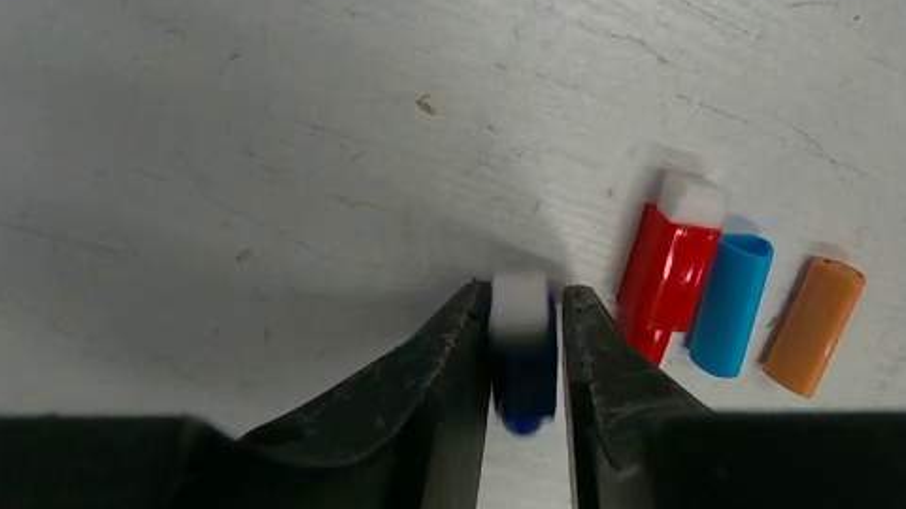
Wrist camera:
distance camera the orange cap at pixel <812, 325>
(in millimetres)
168 millimetres
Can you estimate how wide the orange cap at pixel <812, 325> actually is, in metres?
0.013 metres
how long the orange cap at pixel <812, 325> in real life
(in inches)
1.3 inches
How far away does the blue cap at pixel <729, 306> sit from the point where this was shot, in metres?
0.157 metres
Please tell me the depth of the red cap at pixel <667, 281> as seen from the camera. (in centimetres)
14.8 centimetres
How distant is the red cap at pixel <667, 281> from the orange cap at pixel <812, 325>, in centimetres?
4.3 centimetres
